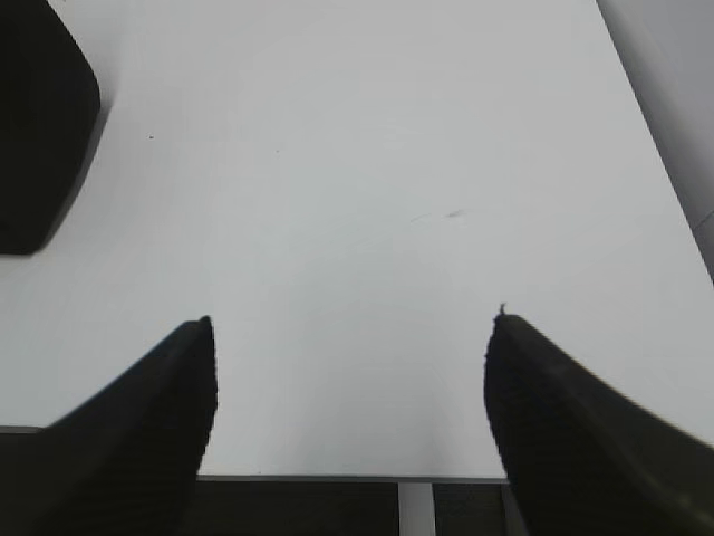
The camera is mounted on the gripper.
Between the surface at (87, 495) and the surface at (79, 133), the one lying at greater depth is the surface at (79, 133).
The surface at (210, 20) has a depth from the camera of 50 cm.
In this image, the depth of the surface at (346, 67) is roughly 47 cm.
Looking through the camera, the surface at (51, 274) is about 35 cm away.
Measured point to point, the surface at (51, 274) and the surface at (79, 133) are 11 cm apart.
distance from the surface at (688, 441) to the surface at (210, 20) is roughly 51 cm
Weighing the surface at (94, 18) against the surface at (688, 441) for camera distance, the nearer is the surface at (688, 441).
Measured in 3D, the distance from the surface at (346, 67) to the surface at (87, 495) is 45 cm.
